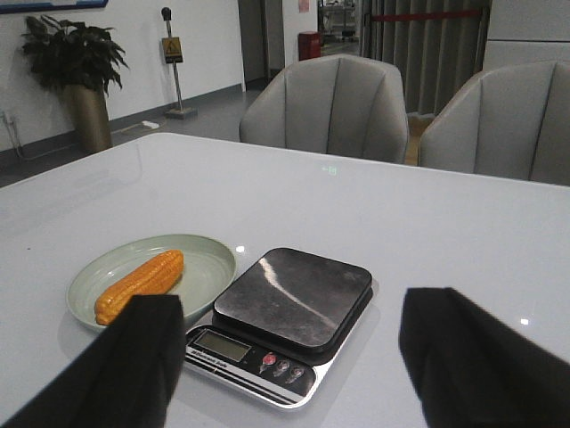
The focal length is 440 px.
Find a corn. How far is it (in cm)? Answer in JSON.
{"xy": [155, 276], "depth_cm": 51.1}
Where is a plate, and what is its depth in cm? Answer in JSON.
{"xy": [210, 265], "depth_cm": 58.1}
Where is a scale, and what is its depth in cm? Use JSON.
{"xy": [272, 336], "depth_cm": 41.7}
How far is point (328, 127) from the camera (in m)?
1.283
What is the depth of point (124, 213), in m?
0.767
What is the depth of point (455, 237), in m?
0.633
